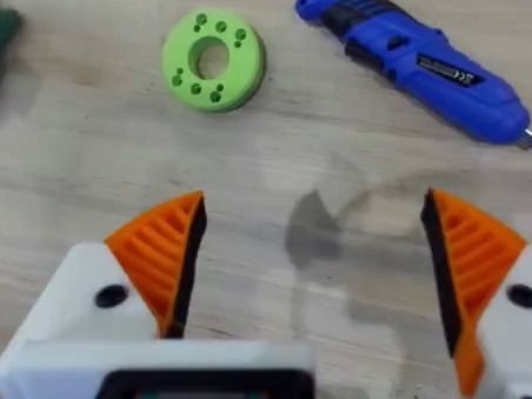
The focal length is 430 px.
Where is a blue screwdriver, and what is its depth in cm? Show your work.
Location: (399, 46)
Edges: (411, 94), (447, 39)
Size in pixels = sqrt((447 - 411)**2 + (94 - 39)**2) = 66 px
Physical size ~ 4.8 cm
Depth = focal length * physical size / size in pixels = 430 * 4.8 / 66 = 31.3 cm
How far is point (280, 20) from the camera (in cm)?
38.3
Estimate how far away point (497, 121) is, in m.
0.311
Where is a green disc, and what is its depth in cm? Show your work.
Location: (208, 27)
Edges: (161, 60), (264, 60)
Size in pixels = 264 - 161 = 103 px
Physical size ~ 9.1 cm
Depth = focal length * physical size / size in pixels = 430 * 9.1 / 103 = 38.0 cm
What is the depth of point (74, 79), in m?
0.414
